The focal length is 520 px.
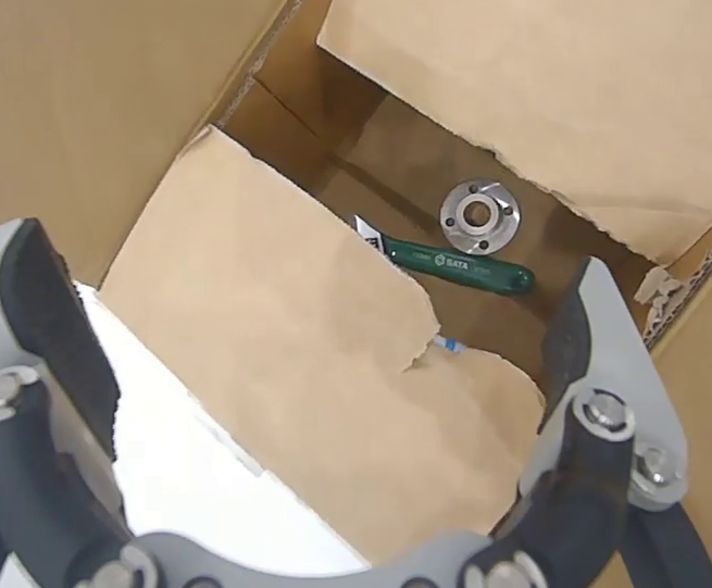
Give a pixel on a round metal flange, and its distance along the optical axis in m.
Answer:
[478, 213], 0.389 m

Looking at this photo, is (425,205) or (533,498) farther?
(425,205)

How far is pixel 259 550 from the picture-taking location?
17.07 inches

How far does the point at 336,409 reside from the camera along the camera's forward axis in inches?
9.64

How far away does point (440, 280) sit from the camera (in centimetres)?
39.5

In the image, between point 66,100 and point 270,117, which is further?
point 270,117

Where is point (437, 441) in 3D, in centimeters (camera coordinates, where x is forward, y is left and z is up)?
(23.2, -3.5, -6.3)

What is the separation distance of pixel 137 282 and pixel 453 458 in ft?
0.602

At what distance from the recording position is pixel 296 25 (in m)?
0.275

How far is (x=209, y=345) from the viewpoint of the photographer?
26.5cm

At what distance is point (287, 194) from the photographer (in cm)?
25.4

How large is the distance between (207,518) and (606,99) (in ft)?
1.384

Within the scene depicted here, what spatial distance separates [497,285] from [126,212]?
250 millimetres

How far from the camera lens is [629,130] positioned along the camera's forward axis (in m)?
0.228

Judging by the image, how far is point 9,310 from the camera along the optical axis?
8.0 centimetres

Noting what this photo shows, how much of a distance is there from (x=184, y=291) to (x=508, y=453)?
0.172 meters

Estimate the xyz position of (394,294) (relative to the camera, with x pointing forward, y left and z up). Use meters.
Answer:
(0.239, -0.017, 0.000)

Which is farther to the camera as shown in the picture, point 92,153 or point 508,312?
point 508,312
